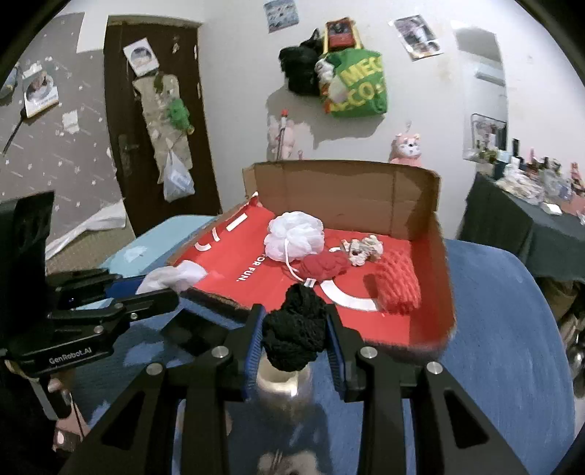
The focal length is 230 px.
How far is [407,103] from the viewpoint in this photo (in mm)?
874

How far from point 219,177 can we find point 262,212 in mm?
1422

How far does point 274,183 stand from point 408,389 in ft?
1.426

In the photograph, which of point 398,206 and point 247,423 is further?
point 398,206

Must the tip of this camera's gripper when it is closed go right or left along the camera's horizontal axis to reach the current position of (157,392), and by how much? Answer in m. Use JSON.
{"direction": "left", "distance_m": 0.044}

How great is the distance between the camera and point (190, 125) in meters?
1.242

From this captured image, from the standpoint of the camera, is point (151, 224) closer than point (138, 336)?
No

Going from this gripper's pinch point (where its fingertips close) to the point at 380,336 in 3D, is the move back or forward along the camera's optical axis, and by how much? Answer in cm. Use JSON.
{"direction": "forward", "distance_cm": 9.5}

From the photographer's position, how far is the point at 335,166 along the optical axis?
0.373 meters

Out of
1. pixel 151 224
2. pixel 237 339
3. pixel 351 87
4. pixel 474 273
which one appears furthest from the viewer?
pixel 151 224

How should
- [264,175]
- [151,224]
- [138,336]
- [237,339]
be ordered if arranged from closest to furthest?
1. [237,339]
2. [138,336]
3. [264,175]
4. [151,224]

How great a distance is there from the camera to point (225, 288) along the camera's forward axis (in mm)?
317

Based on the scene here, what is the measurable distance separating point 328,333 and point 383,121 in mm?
1266

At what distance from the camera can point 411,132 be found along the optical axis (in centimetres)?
95.4

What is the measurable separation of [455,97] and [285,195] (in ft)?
3.776

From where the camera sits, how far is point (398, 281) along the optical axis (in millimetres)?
236

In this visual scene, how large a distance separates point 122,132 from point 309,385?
1.463m

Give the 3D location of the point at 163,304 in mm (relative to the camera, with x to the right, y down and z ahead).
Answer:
(-93, 37, 139)

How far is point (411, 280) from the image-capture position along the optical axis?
23.4 cm

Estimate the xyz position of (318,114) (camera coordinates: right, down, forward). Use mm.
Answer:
(148, -807, 1120)

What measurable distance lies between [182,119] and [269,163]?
119.4cm

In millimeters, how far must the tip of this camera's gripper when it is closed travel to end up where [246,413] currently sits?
127

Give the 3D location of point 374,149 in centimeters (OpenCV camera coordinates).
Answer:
(45.6, -58.4, 110.9)

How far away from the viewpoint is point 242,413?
167 mm

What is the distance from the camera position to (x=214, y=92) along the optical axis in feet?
4.158

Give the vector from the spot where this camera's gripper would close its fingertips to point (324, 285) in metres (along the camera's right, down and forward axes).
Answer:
(0.042, 0.008, 0.175)

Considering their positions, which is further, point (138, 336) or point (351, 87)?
point (351, 87)
